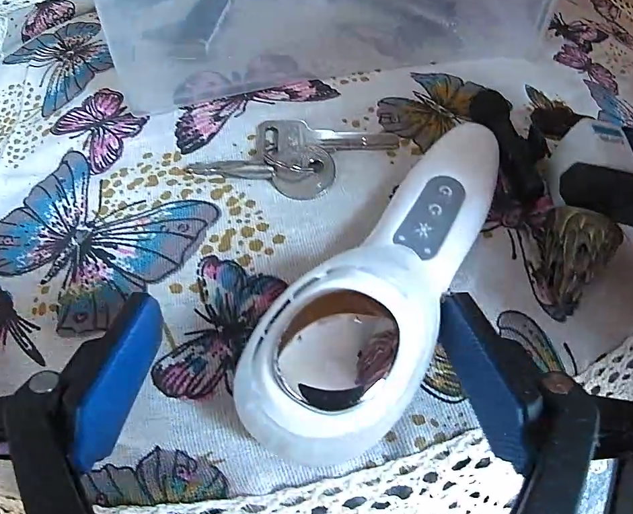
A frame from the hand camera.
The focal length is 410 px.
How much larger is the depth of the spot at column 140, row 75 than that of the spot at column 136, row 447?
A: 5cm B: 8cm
A: 5cm

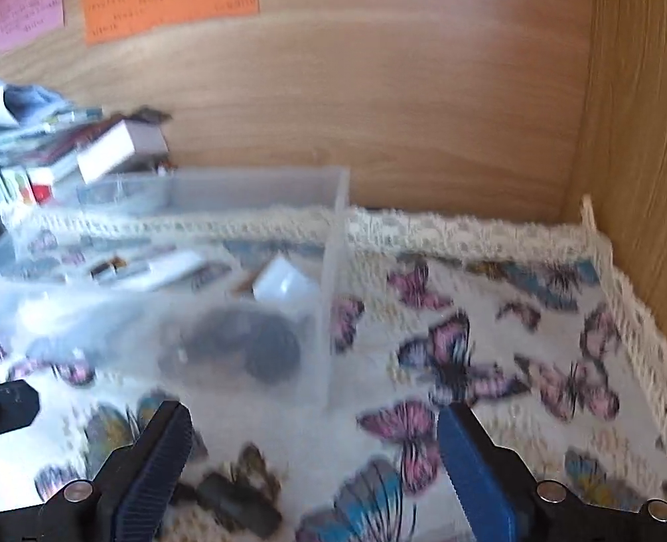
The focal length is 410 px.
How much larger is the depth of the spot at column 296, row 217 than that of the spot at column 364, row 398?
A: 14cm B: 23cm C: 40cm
A: 14cm

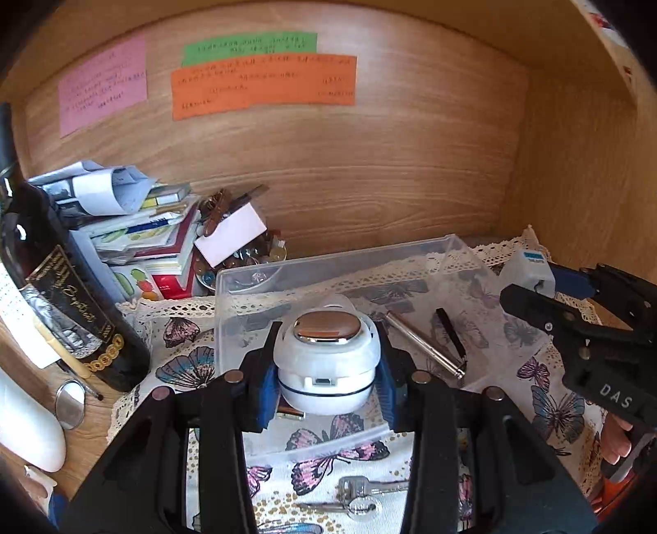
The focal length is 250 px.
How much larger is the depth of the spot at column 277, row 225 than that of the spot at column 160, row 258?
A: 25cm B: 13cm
B: 13cm

